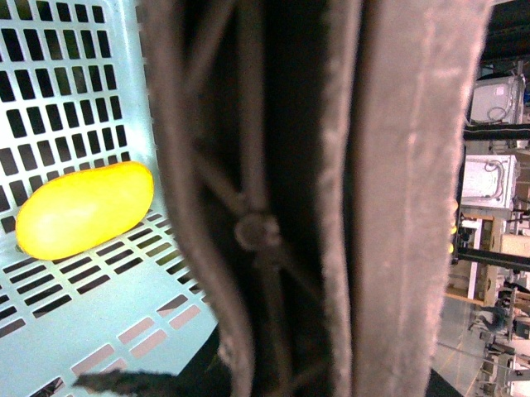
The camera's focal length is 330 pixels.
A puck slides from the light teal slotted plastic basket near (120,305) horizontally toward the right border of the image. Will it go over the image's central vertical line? Yes.
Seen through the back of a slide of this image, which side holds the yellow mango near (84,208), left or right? Right.
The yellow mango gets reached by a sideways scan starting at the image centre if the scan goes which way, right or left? Left.
